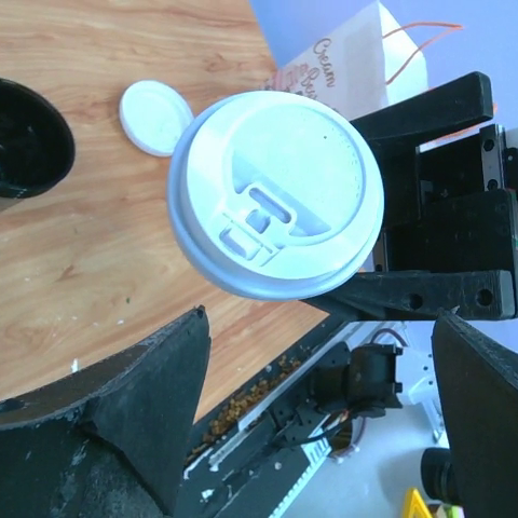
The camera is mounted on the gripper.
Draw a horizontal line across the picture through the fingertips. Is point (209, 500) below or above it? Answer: below
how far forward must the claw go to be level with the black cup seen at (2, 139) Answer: 25 centimeters
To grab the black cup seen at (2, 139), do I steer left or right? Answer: left
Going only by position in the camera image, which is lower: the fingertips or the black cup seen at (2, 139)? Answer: the fingertips
